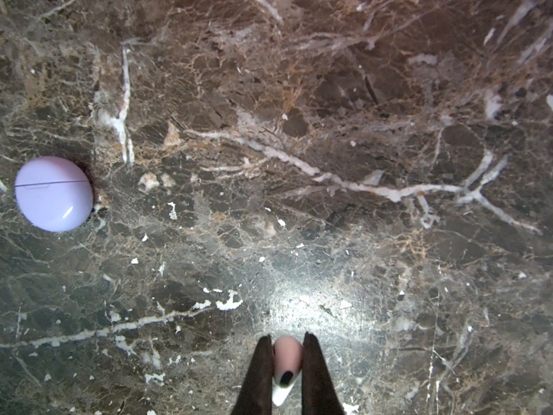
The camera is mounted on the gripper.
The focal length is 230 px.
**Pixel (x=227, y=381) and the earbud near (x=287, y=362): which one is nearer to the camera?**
The earbud near (x=287, y=362)

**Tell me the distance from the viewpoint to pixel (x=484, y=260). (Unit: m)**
About 0.143 meters

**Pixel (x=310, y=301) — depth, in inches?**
About 6.5 inches

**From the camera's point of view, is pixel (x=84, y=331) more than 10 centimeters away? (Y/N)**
Y

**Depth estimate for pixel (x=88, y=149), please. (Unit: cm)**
About 17.7 centimeters

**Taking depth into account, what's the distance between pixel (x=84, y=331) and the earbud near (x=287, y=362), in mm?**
About 209 millimeters

